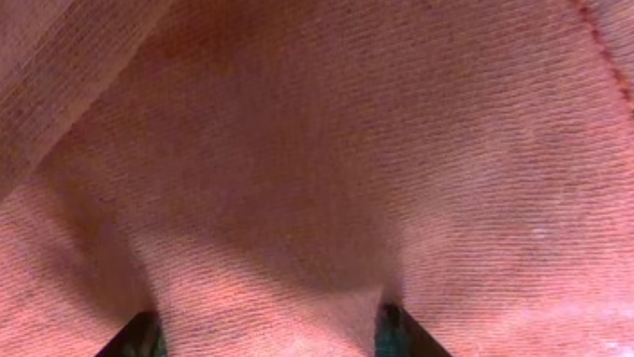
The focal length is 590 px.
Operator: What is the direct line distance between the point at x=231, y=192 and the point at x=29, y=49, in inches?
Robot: about 1.4 inches
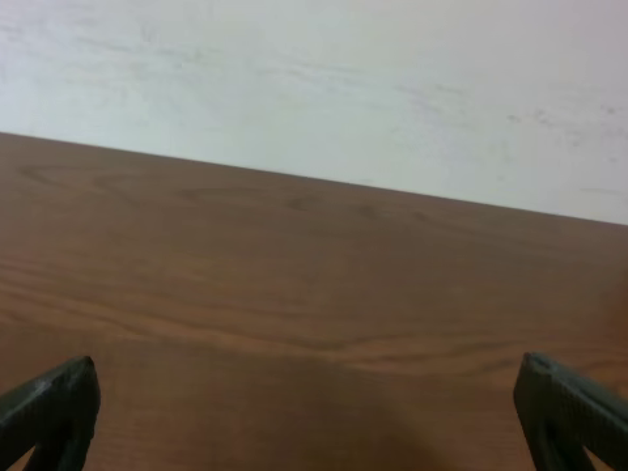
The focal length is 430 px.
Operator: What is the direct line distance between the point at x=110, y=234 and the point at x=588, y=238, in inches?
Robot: about 23.4 inches
